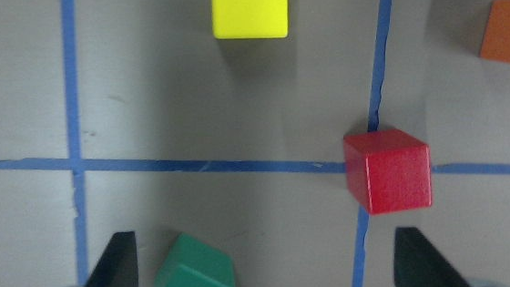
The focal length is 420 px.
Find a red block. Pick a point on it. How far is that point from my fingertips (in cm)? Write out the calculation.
Where the fingertips would meet: at (261, 238), depth ~ 16.0 cm
Red block: at (387, 162), depth ~ 33.0 cm
Forward = object depth - fingertip depth = 33.0 - 16.0 = 17.0 cm
Right of the fingertips ~ 11.1 cm
Down from the fingertips ~ 0.3 cm
Straight-line distance = sqrt(forward**2 + right**2 + down**2) = sqrt(17.0**2 + 11.1**2 + 0.3**2) = 20.3 cm
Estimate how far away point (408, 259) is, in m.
0.13
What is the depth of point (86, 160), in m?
0.36
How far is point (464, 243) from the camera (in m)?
0.41
